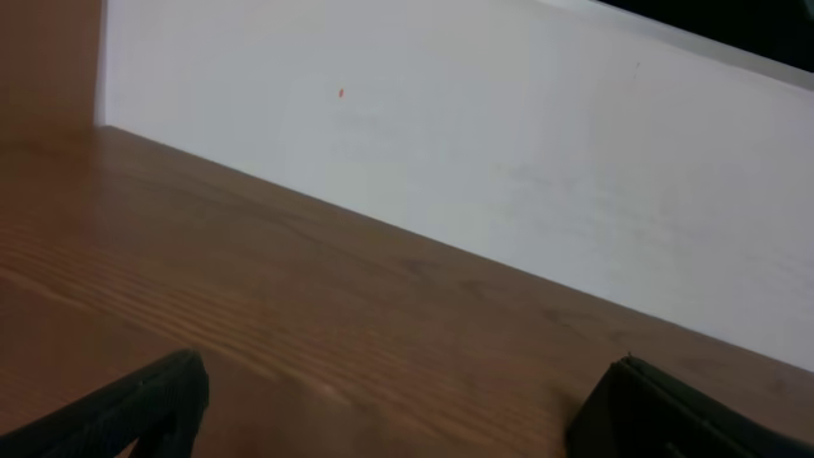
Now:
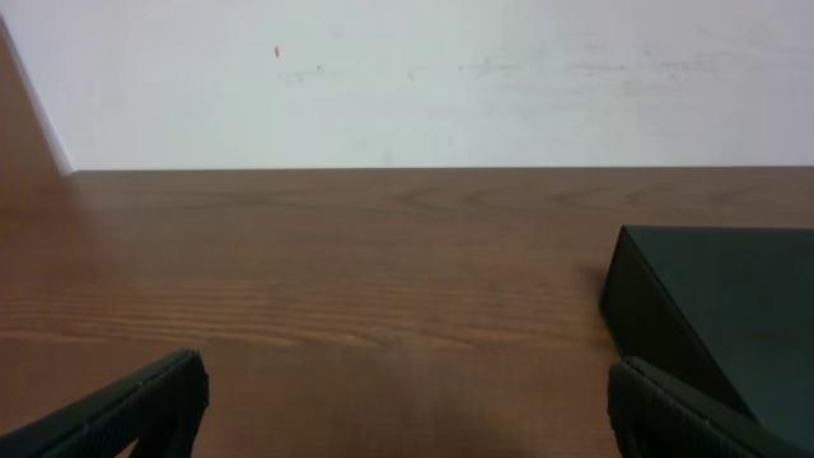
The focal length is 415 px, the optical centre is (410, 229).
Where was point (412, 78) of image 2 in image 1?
[453, 158]
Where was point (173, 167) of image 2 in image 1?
[202, 155]
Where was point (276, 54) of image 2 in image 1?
[340, 94]
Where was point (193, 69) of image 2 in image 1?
[260, 79]
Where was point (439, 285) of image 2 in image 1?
[422, 363]
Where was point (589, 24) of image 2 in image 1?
[621, 170]
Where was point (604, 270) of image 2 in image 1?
[579, 401]
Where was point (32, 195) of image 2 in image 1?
[59, 134]
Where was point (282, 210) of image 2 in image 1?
[294, 235]
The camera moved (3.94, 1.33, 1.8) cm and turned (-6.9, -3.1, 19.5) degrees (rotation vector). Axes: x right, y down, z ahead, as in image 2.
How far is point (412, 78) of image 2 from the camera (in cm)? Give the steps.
In image 1: (453, 158)
Lens distortion: small
With the camera's turn undone = (453, 158) rotated by (6.9, 3.1, -19.5) degrees = (441, 91)
Disparity in x = 441 - 412 = 29 px
Pixels from centre = 441 - 410 = 31 px
Depth = (focal length * move right - pixels from centre * move ahead) / disparity = (415 * 3.94 - 31 * 1.8) / 29 = (1635.1 - 55.8) / 29 = 1579.3 / 29 = 54.5 cm
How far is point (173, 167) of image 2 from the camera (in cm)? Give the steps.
In image 1: (202, 155)
Lens distortion: small
With the camera's turn undone = (202, 155) rotated by (6.9, 3.1, -19.5) degrees = (205, 176)
Disparity in x = 205 - 173 = 32 px
Pixels from centre = 205 - 410 = -205 px
Depth = (focal length * move right - pixels from centre * move ahead) / disparity = (415 * 3.94 - (-205) * 1.8) / 32 = (1635.1 - (-369)) / 32 = 2004.1 / 32 = 62.6 cm
